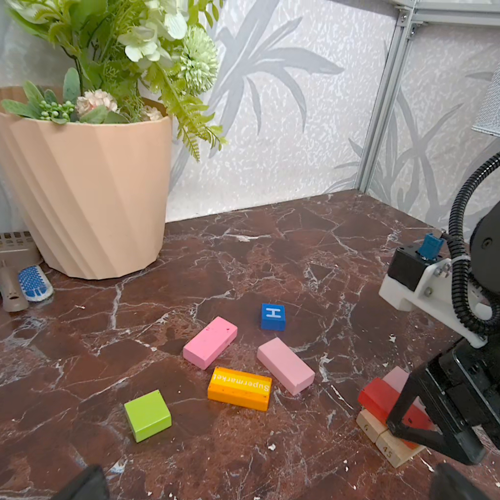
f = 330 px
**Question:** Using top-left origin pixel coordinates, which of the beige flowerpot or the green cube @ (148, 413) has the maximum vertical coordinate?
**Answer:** the green cube

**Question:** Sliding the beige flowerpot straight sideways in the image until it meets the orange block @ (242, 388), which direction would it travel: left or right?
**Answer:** right

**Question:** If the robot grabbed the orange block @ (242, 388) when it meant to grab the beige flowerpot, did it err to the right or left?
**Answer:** right

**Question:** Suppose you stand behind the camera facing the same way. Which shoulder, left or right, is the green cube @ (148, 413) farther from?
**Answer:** right

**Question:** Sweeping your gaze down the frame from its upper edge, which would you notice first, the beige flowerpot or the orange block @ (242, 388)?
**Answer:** the beige flowerpot

